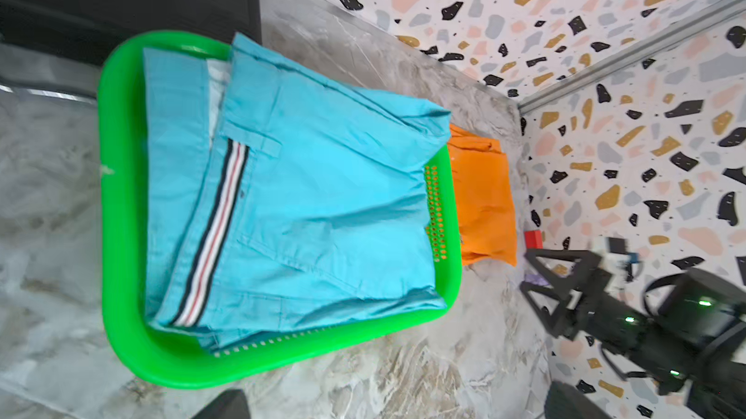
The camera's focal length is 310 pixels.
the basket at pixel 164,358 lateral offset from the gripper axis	left 16.9 cm
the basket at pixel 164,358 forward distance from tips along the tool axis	9.4 cm
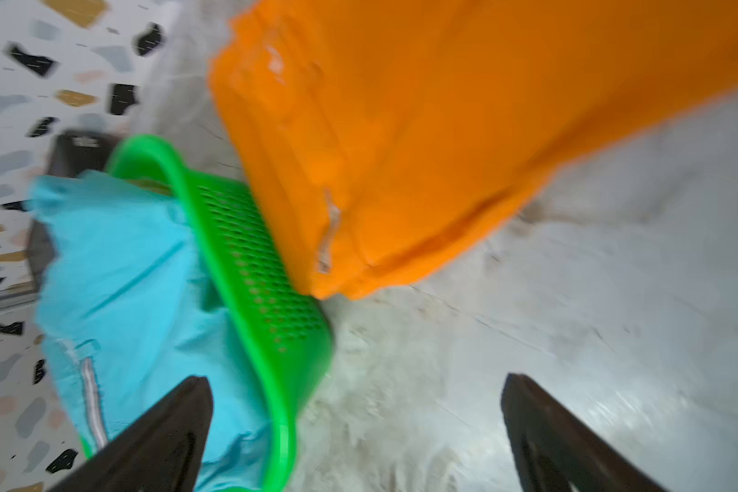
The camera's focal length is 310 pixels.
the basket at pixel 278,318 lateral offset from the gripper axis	left 5.8 cm
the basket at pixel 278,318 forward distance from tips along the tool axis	9.9 cm
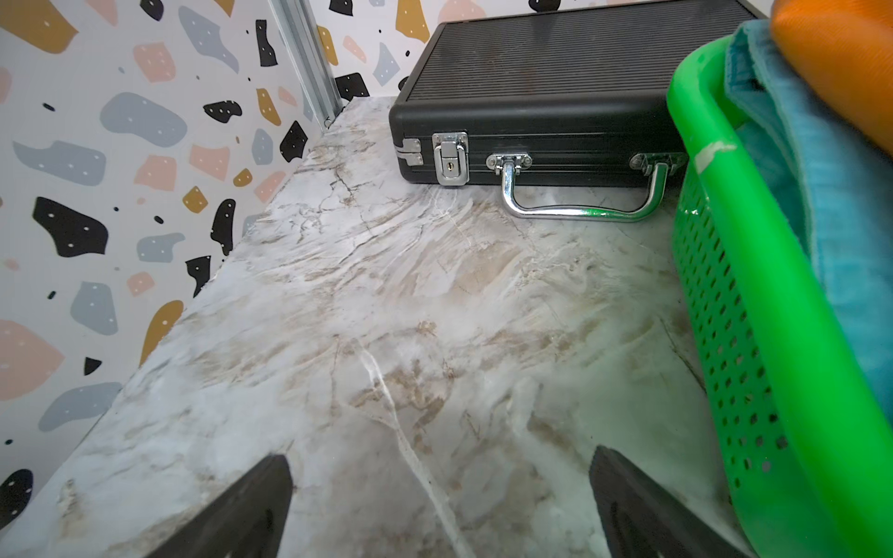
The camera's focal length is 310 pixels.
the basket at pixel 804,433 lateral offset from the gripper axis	right 8.3 cm
